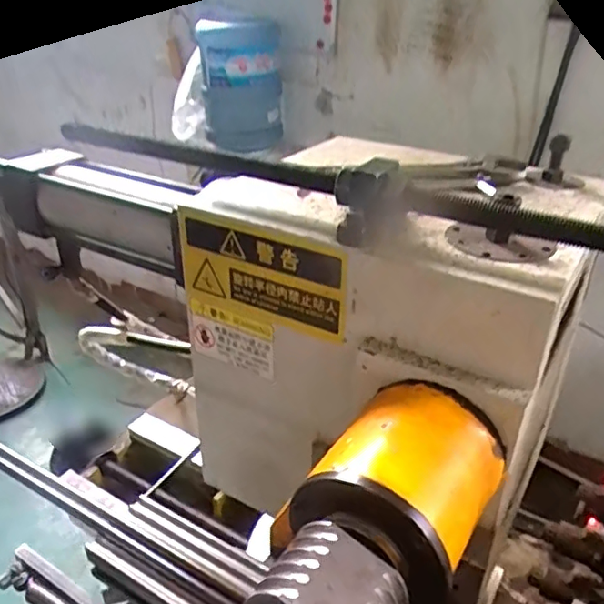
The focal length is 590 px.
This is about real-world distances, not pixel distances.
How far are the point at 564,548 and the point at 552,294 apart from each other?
93.6 centimetres

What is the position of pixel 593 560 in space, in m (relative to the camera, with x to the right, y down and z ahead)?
(0.563, 0.500, 1.132)

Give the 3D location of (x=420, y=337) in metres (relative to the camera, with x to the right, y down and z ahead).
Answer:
(0.105, 0.031, 0.520)

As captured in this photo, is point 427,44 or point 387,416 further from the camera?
point 427,44

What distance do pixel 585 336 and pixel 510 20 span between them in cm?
87.1

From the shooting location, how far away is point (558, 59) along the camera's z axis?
1371mm

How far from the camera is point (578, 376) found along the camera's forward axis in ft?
5.693

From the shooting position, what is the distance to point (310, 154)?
2.530 ft

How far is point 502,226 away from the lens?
0.516m

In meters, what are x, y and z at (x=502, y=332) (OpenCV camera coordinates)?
(0.160, 0.024, 0.468)

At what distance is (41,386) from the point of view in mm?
2265

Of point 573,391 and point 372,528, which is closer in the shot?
point 372,528

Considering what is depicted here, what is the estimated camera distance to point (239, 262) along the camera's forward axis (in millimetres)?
603

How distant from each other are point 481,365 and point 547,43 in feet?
3.847

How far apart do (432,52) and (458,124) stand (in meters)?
0.200

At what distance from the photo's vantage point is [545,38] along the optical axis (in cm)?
136.3

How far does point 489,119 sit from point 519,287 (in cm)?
122.4

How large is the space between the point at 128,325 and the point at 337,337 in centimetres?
91.0

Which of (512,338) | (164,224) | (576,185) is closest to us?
(512,338)

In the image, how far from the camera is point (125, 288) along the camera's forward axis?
2.461 meters

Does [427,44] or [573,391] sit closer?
[427,44]

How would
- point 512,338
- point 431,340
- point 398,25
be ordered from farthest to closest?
point 398,25, point 431,340, point 512,338

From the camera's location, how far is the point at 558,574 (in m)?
1.143
